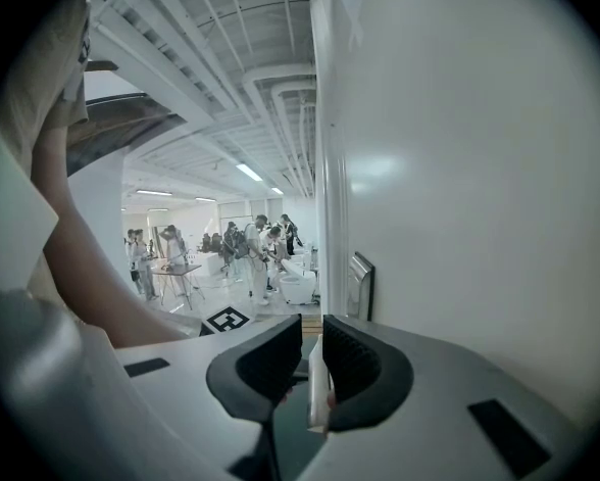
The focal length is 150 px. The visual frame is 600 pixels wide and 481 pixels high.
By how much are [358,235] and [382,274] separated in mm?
83

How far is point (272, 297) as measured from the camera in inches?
117.85

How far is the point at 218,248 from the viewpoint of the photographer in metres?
3.90

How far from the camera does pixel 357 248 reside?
20.7cm

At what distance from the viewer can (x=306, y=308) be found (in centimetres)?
252.1

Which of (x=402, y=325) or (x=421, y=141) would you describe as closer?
(x=421, y=141)

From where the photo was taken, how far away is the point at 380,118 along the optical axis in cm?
10.0

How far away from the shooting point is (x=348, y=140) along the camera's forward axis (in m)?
0.21

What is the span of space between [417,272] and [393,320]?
53 millimetres

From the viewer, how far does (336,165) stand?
0.29m

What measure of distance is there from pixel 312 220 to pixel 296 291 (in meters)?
2.34

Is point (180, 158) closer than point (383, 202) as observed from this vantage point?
No

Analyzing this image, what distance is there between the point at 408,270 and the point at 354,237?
0.14 metres

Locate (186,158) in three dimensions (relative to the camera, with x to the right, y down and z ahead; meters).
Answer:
(-2.098, -1.469, 2.293)

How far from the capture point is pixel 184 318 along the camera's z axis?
7.298 feet

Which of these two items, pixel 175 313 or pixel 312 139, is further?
pixel 175 313

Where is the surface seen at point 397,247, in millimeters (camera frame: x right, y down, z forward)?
(71, 5, 100)
